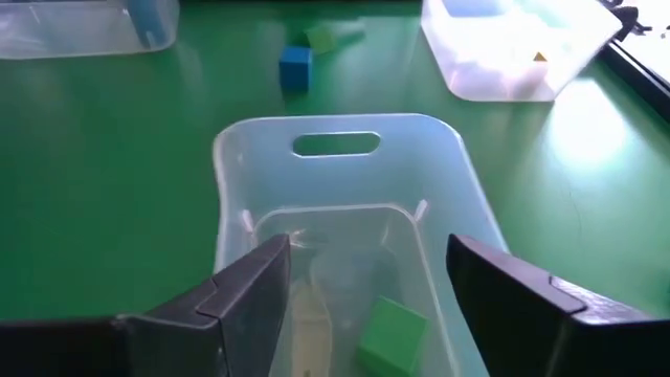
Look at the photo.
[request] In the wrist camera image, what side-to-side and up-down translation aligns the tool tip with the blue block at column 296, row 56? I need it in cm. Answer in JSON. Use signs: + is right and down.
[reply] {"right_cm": -5.5, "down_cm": -6.2}
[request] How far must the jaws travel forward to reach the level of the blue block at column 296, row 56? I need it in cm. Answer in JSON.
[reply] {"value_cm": 25.8}
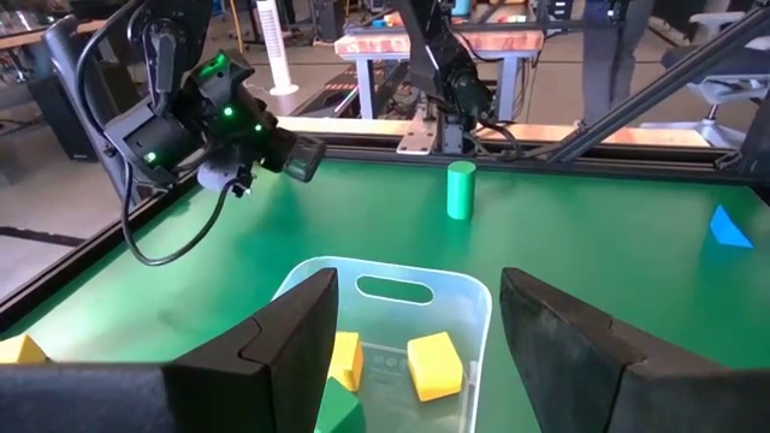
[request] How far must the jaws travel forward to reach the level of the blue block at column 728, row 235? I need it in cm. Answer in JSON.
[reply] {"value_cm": 25.7}
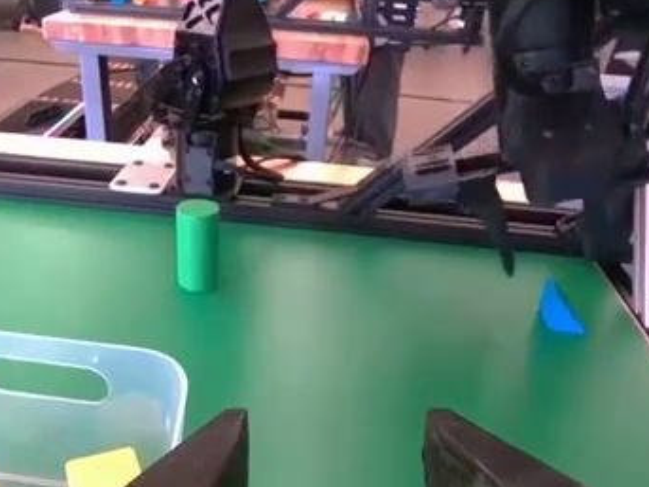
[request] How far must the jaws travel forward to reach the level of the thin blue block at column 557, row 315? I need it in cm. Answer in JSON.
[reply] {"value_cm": 32.2}
